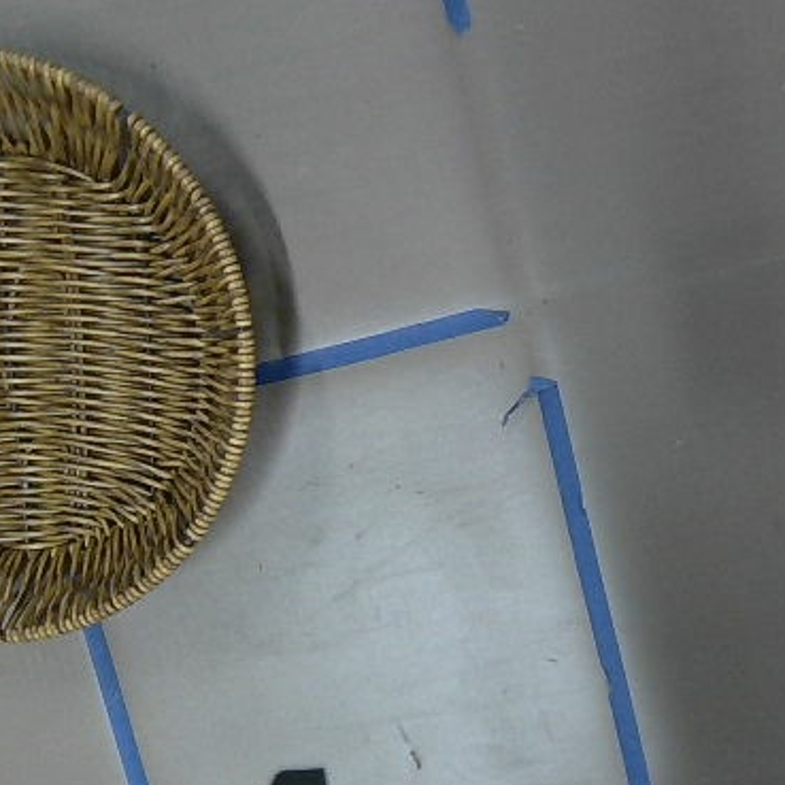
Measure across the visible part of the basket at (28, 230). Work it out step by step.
Real size ~ 23.3 cm
Edge pixels: (48, 64), (48, 637)
Size in pixels = 637 - 64 = 573 px
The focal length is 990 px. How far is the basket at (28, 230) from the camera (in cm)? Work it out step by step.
Depth = focal length * real size / size in pixels = 990 * 23.3 / 573 = 40.3 cm
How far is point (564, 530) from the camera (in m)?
0.444
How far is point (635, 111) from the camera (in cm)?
41.5
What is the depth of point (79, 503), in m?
0.445
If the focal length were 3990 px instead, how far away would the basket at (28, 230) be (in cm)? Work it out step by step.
Depth = focal length * real size / size in pixels = 3990 * 23.3 / 573 = 162.2 cm
